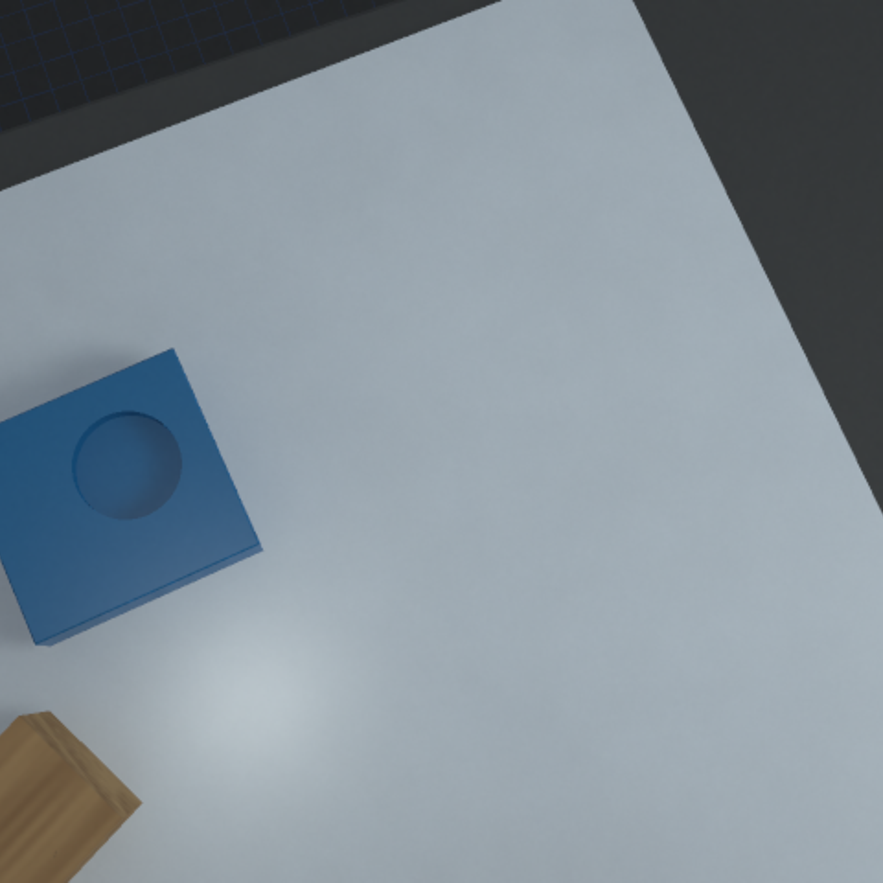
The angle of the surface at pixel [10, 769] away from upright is 90 deg.
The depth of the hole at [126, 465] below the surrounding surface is 0.006 m.
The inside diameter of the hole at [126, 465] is 0.028 m.
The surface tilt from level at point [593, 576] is 0 deg.
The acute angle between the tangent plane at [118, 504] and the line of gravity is 90 deg.
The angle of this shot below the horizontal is 79 deg.
